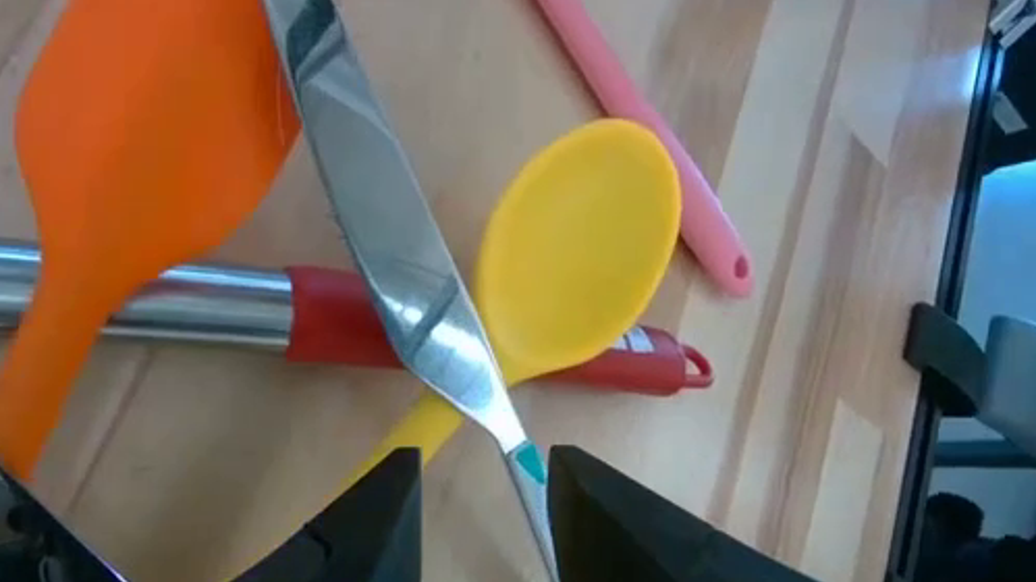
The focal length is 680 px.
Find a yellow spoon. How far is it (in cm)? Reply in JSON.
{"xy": [578, 242], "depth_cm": 14.7}
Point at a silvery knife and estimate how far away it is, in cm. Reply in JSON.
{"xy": [380, 250], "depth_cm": 11.9}
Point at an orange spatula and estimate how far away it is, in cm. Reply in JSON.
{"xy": [144, 148], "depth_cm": 10.5}
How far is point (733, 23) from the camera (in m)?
0.23
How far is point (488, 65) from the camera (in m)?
0.18
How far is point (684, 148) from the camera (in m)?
0.21
